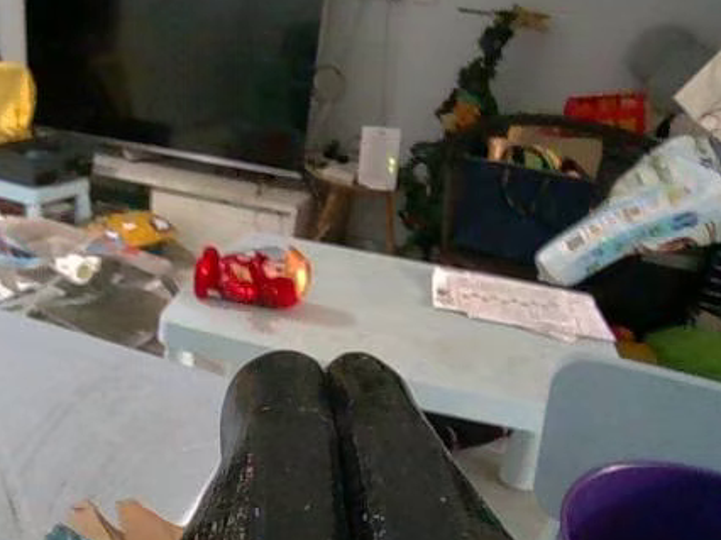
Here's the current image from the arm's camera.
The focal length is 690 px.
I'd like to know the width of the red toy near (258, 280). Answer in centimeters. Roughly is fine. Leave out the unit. 8
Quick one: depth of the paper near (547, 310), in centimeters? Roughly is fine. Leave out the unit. 122
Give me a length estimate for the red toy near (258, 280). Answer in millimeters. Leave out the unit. 181
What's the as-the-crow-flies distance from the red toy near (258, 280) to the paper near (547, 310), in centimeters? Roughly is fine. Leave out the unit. 53
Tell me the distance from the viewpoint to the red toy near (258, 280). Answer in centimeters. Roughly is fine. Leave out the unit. 107
